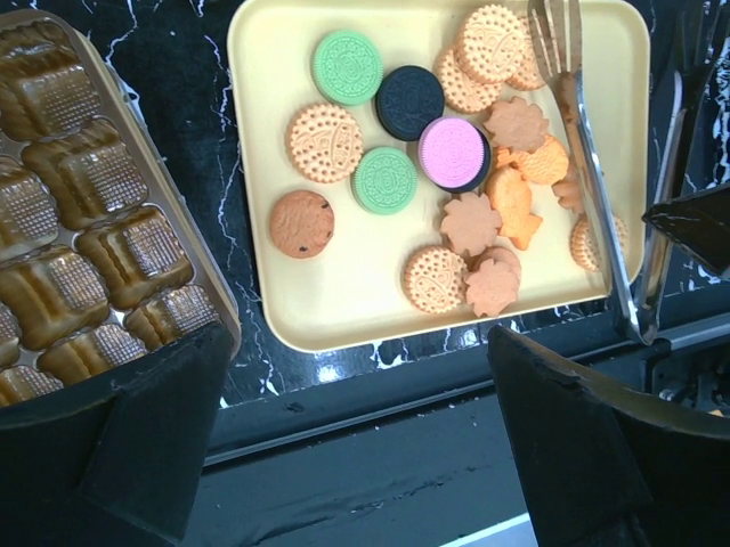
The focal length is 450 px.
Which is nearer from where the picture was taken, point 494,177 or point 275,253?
point 275,253

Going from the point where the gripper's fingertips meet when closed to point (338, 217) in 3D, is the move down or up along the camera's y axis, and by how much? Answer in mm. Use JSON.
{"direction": "up", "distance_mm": 59}

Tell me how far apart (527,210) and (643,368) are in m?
0.204

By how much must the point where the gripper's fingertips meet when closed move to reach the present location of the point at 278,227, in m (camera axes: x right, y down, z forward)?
(-0.053, -0.051, 0.128)

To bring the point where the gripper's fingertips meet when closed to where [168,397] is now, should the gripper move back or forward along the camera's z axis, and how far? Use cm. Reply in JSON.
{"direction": "back", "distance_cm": 4.9}

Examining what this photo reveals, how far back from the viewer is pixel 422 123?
0.288m

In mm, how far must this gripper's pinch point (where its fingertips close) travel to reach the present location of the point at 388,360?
180

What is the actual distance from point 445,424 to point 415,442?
2.7 cm

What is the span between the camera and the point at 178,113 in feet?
0.848

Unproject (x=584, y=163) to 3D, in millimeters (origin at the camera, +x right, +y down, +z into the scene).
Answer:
(152, -80, 307)

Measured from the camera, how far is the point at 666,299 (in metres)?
0.414

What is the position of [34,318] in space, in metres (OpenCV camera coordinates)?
(-0.162, 0.020, 0.214)

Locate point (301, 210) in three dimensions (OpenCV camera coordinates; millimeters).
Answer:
(-41, -42, 280)

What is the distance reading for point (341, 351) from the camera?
0.312 m

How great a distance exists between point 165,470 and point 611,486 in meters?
0.092

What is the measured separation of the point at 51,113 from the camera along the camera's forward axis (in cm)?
20.5

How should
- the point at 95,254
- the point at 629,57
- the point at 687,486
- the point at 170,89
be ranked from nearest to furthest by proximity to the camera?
the point at 687,486
the point at 95,254
the point at 170,89
the point at 629,57

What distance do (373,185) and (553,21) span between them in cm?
16.4

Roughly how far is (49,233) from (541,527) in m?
0.241

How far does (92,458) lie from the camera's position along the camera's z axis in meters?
0.073

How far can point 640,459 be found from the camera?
0.228 feet

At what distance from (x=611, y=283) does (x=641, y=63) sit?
0.560 feet

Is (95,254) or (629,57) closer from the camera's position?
(95,254)

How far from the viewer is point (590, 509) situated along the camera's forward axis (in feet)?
0.278

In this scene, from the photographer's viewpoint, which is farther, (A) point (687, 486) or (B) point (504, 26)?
(B) point (504, 26)

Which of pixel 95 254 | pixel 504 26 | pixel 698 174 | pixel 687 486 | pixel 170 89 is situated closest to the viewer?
pixel 687 486

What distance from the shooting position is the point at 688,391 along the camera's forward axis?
40.9 centimetres
